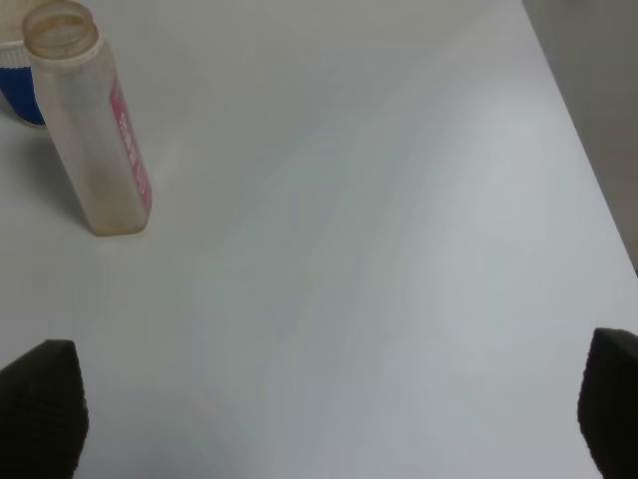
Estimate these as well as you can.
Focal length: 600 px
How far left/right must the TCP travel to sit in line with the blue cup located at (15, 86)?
Left 0.224 m

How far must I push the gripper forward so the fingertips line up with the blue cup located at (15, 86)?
0.357 m

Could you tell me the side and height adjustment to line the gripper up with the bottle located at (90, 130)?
Left 0.133 m and up 0.002 m

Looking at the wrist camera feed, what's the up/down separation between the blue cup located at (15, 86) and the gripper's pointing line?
Up 0.010 m

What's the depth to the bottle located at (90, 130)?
0.345 m

